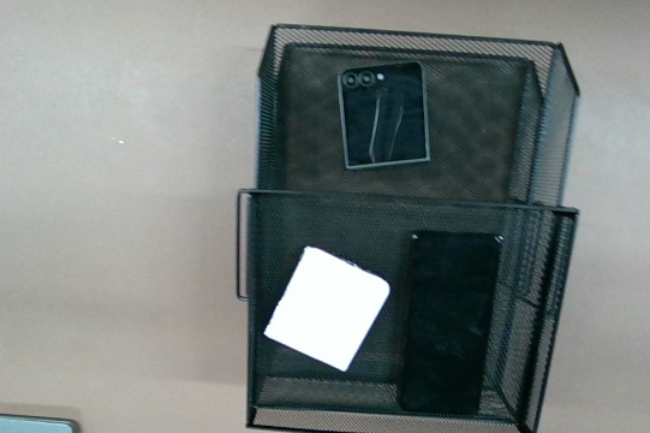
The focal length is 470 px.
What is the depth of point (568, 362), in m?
0.536
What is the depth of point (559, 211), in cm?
34.9
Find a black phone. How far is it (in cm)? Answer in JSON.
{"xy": [453, 266], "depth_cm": 36.8}
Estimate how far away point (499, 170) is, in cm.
48.1
